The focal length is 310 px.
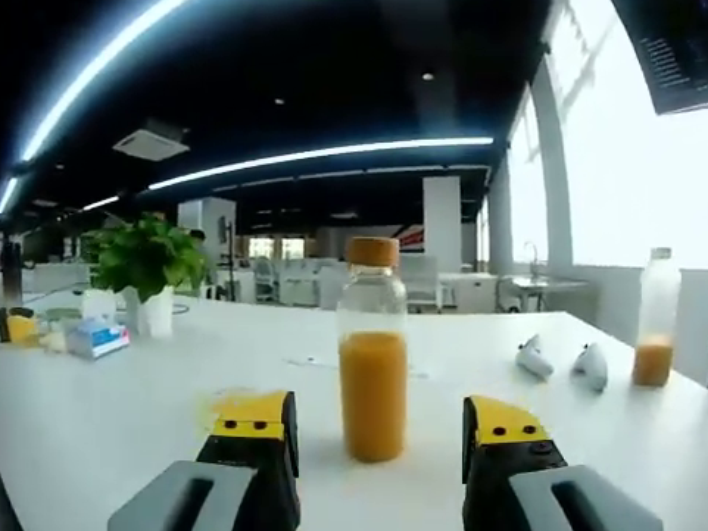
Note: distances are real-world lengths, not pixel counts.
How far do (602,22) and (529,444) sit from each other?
1864 mm

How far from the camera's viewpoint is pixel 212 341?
71.2 centimetres

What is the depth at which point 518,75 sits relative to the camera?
2340 millimetres

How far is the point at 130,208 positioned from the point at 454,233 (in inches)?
247.49

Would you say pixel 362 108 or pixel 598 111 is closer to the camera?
pixel 598 111

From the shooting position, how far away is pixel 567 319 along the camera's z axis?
811 millimetres

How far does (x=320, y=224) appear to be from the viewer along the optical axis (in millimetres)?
5403

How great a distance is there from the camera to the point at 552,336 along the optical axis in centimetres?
66.3

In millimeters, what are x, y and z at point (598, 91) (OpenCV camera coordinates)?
(1280, -922, 1086)

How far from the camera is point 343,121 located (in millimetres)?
3594

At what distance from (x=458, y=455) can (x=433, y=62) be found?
9.877 feet

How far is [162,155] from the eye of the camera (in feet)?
12.10

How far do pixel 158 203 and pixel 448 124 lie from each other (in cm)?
569.6

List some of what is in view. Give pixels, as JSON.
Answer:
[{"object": "white worktop", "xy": [127, 427]}]

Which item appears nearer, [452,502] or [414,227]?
[452,502]

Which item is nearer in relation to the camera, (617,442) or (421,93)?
(617,442)

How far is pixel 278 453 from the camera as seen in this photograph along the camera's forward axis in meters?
0.07

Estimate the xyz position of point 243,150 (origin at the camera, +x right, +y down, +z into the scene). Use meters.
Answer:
(-1.704, -1.693, 4.289)
